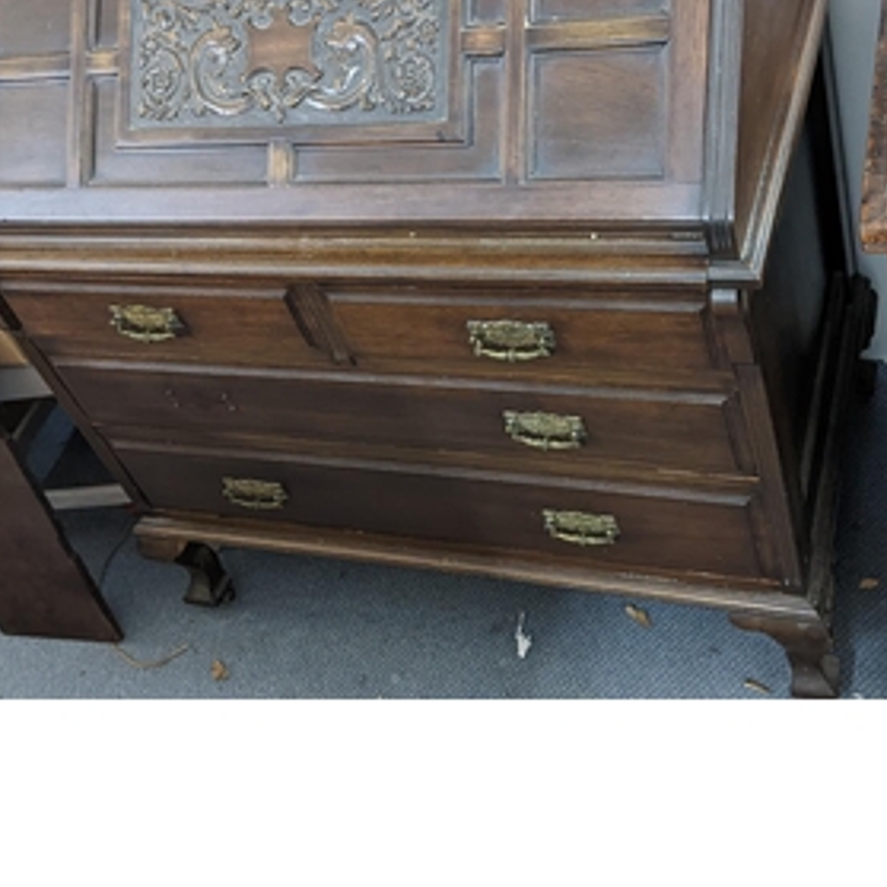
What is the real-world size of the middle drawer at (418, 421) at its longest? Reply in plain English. I'd say 0.77 meters.
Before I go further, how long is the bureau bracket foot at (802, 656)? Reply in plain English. It measures roughly 0.16 meters.
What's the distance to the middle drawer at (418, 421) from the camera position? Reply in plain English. Around 1.94 meters.
